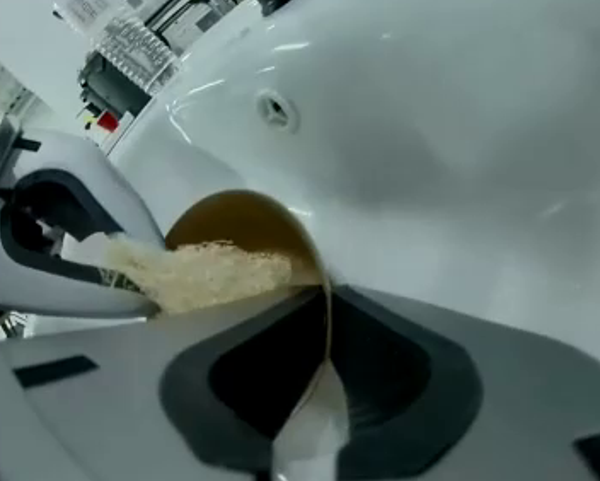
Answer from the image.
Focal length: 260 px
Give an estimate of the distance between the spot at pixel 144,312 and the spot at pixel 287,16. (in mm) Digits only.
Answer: 162
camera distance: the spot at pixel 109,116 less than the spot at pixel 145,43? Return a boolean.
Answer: False
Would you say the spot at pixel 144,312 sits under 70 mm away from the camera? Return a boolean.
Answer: False
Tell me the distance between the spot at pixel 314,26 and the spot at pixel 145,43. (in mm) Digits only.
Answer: 290
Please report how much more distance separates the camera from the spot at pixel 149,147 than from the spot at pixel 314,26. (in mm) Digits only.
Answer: 158
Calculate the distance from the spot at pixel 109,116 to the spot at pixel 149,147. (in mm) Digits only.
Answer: 888
